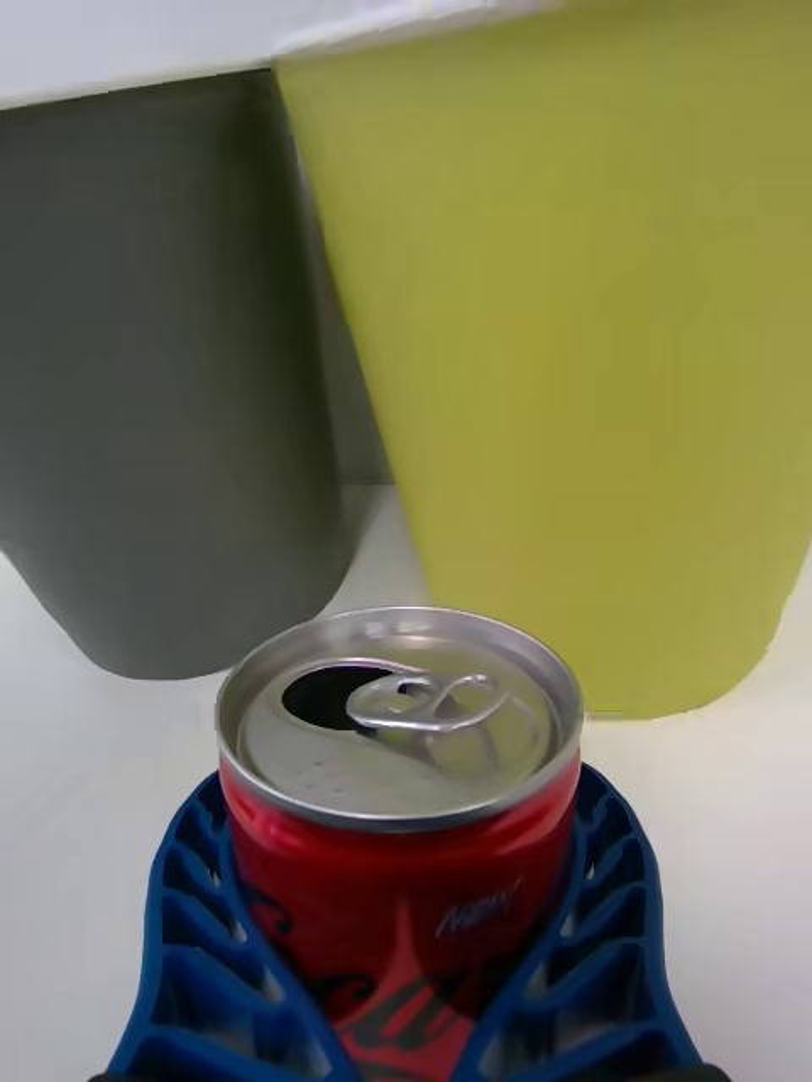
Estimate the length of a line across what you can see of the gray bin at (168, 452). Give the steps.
Physical size ≈ 22.5 cm
Edges: (113, 93), (190, 674)
Size in the image = sqrt((190 - 113)^2 + (674 - 93)^2) = 586 px
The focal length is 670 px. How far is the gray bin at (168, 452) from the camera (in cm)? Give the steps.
Depth = focal length * physical size / size in the image = 670 * 22.5 / 586 = 25.7 cm
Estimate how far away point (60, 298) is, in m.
0.20
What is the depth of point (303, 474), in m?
0.30
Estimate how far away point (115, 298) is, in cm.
20.8
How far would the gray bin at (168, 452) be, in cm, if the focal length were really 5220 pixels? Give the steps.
Depth = focal length * physical size / size in the image = 5220 * 22.5 / 586 = 200.4 cm
